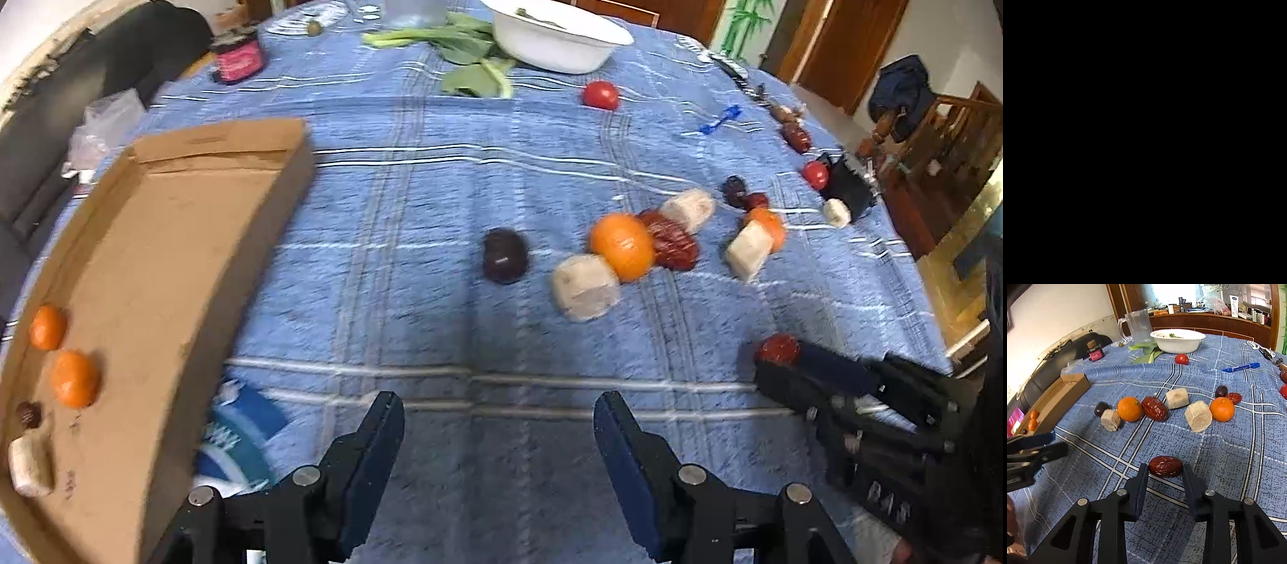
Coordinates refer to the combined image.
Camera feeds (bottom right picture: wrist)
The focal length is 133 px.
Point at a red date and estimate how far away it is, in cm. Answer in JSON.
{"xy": [1165, 466], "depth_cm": 11.5}
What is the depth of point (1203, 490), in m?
0.083
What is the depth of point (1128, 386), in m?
0.247
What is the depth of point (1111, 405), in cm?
21.9
